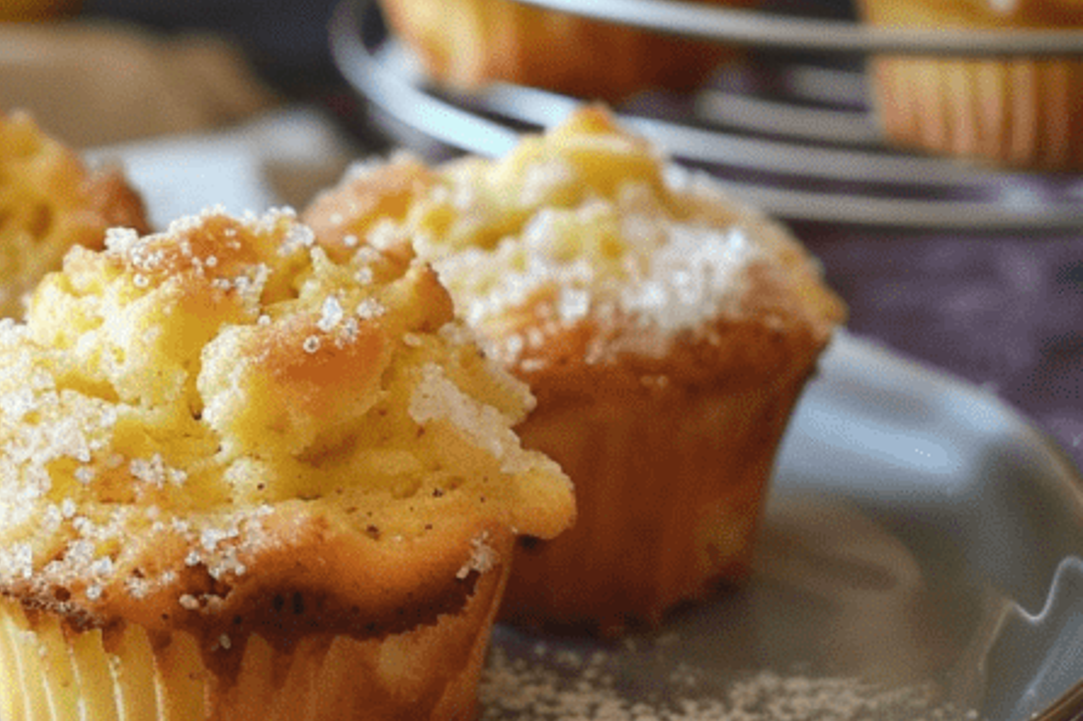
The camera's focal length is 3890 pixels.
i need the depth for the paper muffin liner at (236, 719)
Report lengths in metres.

roughly 0.411 metres

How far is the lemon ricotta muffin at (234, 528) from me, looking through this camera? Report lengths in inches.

roughly 15.9 inches

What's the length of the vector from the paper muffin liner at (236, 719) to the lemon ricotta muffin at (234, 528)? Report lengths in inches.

roughly 0.9 inches

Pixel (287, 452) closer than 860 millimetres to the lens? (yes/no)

yes

